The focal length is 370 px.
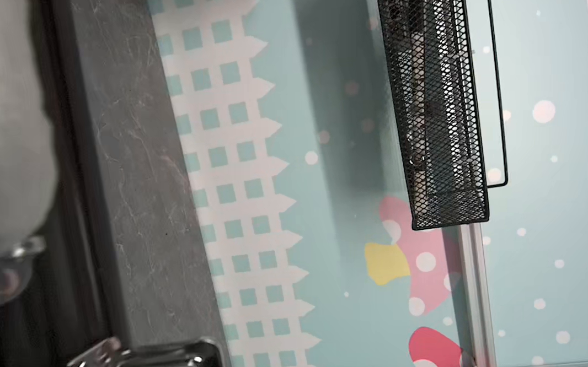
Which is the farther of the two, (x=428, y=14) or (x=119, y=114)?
(x=119, y=114)

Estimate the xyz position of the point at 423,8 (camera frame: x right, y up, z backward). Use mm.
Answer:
(137, 170, -388)

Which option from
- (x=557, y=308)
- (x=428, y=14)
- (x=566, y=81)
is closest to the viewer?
(x=428, y=14)

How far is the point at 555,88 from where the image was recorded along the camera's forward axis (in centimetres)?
52.5

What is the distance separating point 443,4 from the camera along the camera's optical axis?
0.382 metres

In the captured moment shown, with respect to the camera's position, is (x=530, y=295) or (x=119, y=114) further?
(x=530, y=295)

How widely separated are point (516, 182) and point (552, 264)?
0.138 meters

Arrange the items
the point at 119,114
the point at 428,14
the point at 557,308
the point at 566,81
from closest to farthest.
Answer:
1. the point at 428,14
2. the point at 119,114
3. the point at 566,81
4. the point at 557,308

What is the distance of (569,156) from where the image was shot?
1.746 ft

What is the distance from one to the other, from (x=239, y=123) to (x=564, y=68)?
0.495m

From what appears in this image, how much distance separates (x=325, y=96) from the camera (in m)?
0.594

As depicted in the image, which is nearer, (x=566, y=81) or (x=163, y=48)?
(x=566, y=81)

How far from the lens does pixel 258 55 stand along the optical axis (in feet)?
1.983

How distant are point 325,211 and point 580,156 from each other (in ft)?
1.291

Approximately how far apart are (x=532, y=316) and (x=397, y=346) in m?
0.225

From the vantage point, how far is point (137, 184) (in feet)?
1.583

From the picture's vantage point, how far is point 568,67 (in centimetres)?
51.8

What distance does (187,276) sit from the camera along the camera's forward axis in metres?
0.559

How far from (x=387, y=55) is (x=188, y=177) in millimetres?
399

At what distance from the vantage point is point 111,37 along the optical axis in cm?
48.3

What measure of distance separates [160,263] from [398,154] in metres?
0.383

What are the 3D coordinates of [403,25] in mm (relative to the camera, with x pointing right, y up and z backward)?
(117, 155, -394)

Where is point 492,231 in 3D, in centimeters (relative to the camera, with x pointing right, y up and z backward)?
(31.7, -7.1, -56.8)
